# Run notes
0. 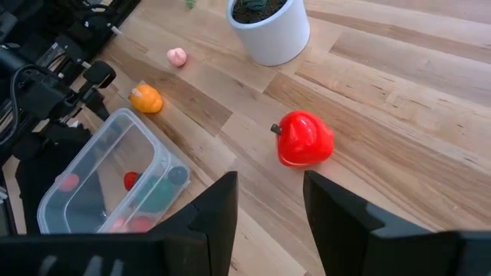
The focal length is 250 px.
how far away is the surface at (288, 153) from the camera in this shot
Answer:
24.5 cm
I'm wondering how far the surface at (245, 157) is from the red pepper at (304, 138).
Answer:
10.0 cm
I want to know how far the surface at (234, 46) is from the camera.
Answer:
40.4 cm
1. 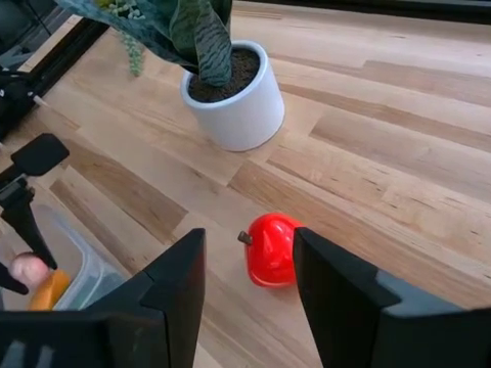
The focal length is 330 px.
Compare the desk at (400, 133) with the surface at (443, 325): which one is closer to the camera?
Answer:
the surface at (443, 325)
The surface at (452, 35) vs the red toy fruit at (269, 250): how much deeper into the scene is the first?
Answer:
10.8 cm
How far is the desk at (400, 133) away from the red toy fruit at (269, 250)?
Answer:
17.5 cm
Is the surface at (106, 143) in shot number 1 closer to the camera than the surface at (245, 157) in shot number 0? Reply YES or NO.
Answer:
NO
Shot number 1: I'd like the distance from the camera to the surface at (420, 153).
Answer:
30.4 cm
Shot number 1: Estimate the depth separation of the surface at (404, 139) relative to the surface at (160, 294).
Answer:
25.4 cm
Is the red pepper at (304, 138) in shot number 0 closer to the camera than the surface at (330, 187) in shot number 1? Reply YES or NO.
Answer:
YES
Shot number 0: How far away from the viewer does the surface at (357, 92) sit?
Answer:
28.7 cm
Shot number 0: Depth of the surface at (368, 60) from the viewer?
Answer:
29.6 cm
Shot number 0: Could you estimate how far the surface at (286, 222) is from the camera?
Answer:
26.5 cm
